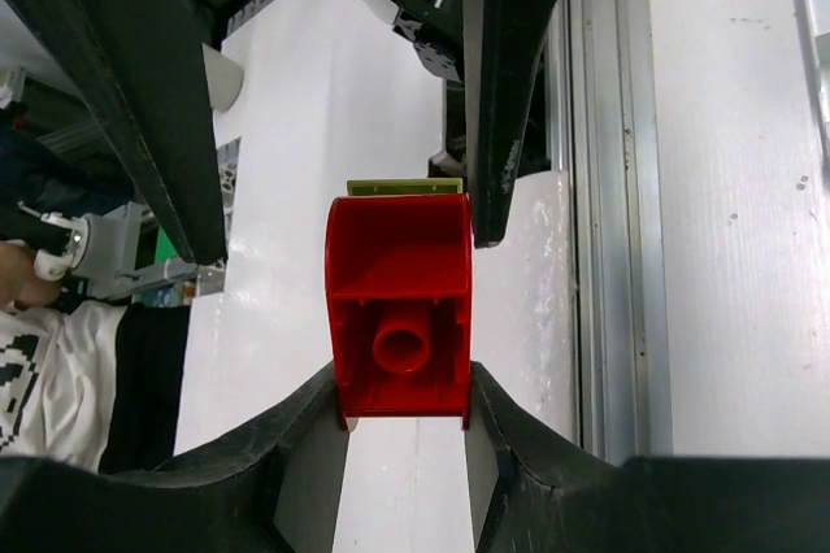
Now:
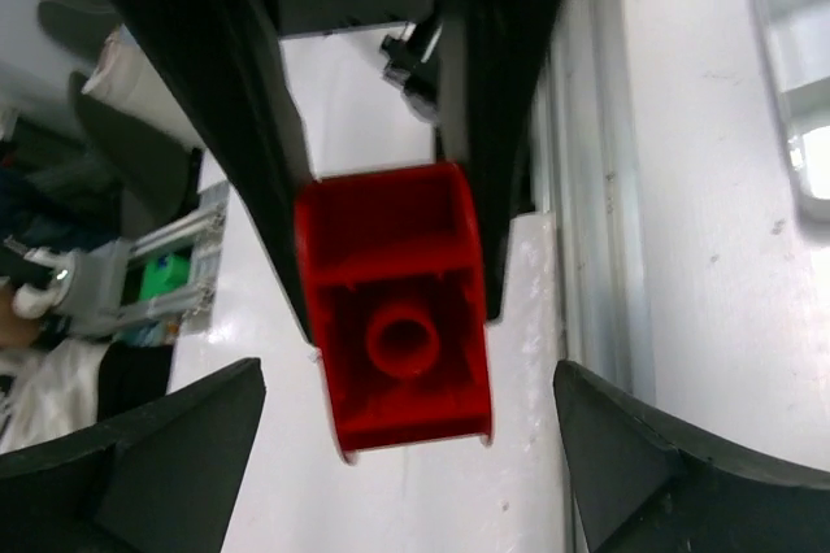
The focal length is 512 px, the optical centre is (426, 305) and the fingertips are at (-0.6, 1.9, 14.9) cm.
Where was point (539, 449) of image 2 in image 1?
[550, 408]
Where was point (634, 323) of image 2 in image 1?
[649, 282]
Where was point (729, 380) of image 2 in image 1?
[746, 340]
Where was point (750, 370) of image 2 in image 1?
[768, 329]
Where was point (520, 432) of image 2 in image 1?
[532, 392]
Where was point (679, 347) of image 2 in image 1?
[695, 306]
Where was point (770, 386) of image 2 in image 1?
[789, 345]
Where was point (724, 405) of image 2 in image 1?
[740, 365]
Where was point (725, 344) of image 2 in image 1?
[743, 303]
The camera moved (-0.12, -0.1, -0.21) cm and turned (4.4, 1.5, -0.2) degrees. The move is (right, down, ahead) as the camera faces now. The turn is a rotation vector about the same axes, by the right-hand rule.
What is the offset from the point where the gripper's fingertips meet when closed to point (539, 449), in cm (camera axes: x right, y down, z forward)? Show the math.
Match in image 1: (550, 408)
Lens distortion: small
Corrected for the turn = (550, 408) rotated by (-4.4, -1.5, 0.2) degrees = (538, 449)
Shift in x = 538 - 539 = -1 px, too small to triangulate
Depth by eye ≈ 38.1 cm
Right of the camera = (x - centre x) × depth / focal length = (539 - 426) × 38.1 / 512 = 8.4 cm
Down from the camera = (y - centre y) × depth / focal length = (449 - 305) × 38.1 / 512 = 10.7 cm
Offset = (right, down, depth) - fingertips = (8.4, 10.7, 38.1) - (-0.6, 1.9, 14.9) = (9.0, 8.8, 23.2) cm
Is that point where the fingertips would close? no
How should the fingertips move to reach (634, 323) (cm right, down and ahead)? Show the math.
Match in image 1: (649, 282)
Lens distortion: small
Corrected for the turn = (649, 282) rotated by (-4.4, -1.5, 0.2) degrees = (633, 322)
Shift in x = 633 - 634 = -1 px, too small to triangulate
Depth by eye ≈ 36.9 cm
Right of the camera = (x - centre x) × depth / focal length = (634 - 426) × 36.9 / 512 = 15.0 cm
Down from the camera = (y - centre y) × depth / focal length = (323 - 305) × 36.9 / 512 = 1.3 cm
Offset = (right, down, depth) - fingertips = (15.0, 1.3, 36.9) - (-0.6, 1.9, 14.9) = (15.6, -0.6, 22.0) cm
Is that point where the fingertips would close? no
